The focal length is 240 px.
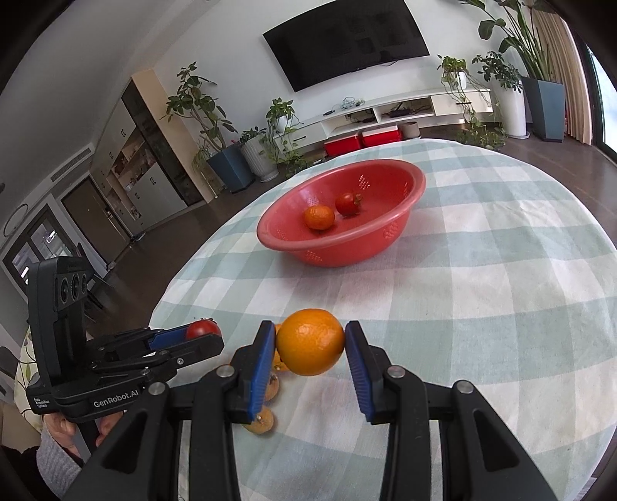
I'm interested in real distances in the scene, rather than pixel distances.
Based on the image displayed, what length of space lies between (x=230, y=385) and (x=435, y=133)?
2.306m

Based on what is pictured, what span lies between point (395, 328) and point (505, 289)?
102 millimetres

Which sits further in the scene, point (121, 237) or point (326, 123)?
point (121, 237)

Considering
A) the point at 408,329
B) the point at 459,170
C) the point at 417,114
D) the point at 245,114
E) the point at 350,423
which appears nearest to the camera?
the point at 350,423

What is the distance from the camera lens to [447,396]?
0.066 metres

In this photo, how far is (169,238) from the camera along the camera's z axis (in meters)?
2.700

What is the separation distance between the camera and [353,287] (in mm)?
223

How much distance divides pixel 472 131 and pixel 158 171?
3.877 metres

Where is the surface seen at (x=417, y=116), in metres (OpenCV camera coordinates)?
(0.867, -1.222, 1.478)

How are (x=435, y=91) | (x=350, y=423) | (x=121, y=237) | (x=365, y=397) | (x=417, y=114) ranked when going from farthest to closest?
(x=121, y=237), (x=417, y=114), (x=435, y=91), (x=350, y=423), (x=365, y=397)

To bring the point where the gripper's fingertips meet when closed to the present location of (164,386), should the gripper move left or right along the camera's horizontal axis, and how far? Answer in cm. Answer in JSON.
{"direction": "left", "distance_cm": 5.3}

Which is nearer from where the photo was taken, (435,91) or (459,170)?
(459,170)

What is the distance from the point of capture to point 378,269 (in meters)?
0.225

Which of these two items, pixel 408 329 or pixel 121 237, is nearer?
pixel 408 329

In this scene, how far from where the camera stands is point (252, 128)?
2.210 metres

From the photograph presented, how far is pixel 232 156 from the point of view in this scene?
7.455 ft

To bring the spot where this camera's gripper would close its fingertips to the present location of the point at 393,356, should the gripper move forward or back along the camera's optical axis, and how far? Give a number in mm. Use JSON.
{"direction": "forward", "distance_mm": 29}

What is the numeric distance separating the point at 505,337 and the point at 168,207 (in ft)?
13.840

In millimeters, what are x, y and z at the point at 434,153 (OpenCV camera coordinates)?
(236, -218, 368)

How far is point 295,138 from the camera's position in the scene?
1.953 metres

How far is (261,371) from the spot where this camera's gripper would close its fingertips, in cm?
4.9

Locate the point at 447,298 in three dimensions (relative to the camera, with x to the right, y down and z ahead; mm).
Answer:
(112, 25, 169)

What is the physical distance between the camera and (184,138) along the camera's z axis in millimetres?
2447

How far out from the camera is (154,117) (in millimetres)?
2055

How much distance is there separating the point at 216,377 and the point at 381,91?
7.737 ft

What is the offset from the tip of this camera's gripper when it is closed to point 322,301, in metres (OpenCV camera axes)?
(0.011, -0.004, 0.099)

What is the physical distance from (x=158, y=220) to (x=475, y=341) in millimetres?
4732
